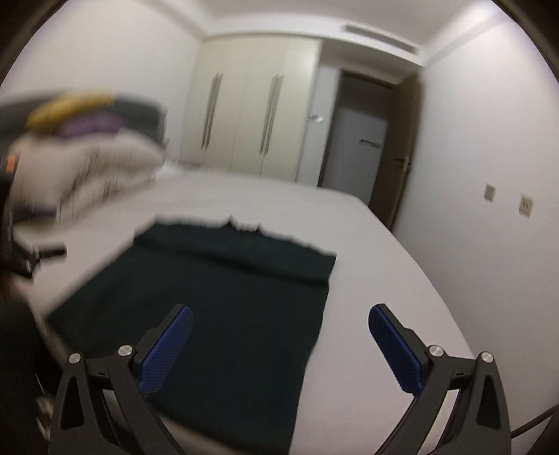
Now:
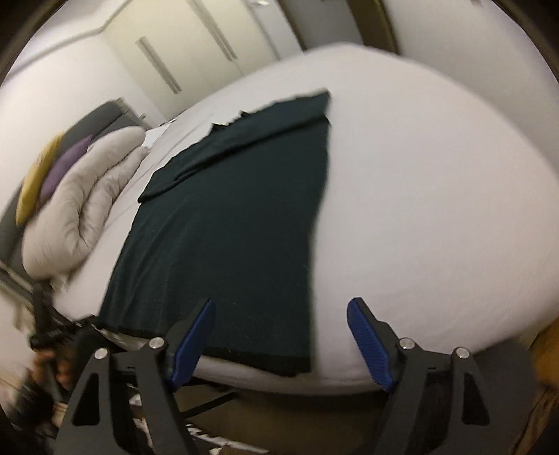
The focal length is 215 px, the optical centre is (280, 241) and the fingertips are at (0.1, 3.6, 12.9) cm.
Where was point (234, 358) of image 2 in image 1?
[219, 440]
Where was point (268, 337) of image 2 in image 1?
[254, 427]
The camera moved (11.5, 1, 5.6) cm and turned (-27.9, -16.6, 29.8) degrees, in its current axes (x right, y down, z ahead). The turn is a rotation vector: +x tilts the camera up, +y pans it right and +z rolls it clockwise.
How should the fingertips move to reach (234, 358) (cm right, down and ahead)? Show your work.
In image 1: (219, 440)
Lens distortion: too large to triangulate
Estimated depth ≈ 15.7 cm
Right of the camera ≈ -3.9 cm
Down from the camera ≈ 9.8 cm
Offset = (right, down, depth) − fingertips = (-3.9, 9.8, 15.7) − (0.1, 3.6, 12.9) = (-4.0, 6.2, 2.8) cm
Would the fingertips close on that exact spot? no
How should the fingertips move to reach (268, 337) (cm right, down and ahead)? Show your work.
In image 1: (254, 427)
Lens distortion: too large to triangulate
Estimated depth ≈ 15.6 cm
Right of the camera ≈ -1.0 cm
Down from the camera ≈ 7.5 cm
Offset = (right, down, depth) − fingertips = (-1.0, 7.5, 15.6) − (0.1, 3.6, 12.9) = (-1.1, 3.9, 2.7) cm
Would the fingertips close on that exact spot? no
